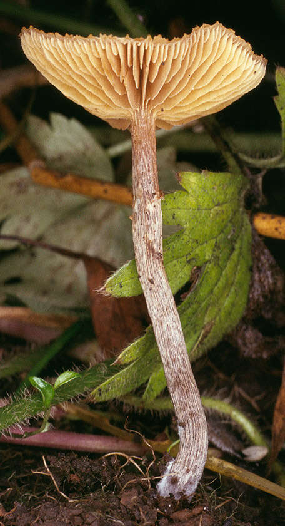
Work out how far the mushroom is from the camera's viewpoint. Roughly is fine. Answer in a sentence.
Seen from the camera, the mushroom lies at a depth of 4 in.
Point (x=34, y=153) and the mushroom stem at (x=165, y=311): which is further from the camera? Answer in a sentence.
Of point (x=34, y=153) and the mushroom stem at (x=165, y=311), the more remote from the camera is point (x=34, y=153).
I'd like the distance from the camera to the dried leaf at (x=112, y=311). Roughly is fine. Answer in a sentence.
The distance between the lens and the dried leaf at (x=112, y=311) is 4 in.
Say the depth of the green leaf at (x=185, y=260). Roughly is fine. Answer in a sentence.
The picture puts the green leaf at (x=185, y=260) at a depth of 4 in.
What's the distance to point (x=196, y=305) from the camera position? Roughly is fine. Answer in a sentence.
Point (x=196, y=305) lies at roughly 4 in from the camera.
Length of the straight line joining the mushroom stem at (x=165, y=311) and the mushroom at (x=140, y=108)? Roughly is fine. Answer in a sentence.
The real-world distance between the mushroom stem at (x=165, y=311) and the mushroom at (x=140, y=108) is approximately 1 in.
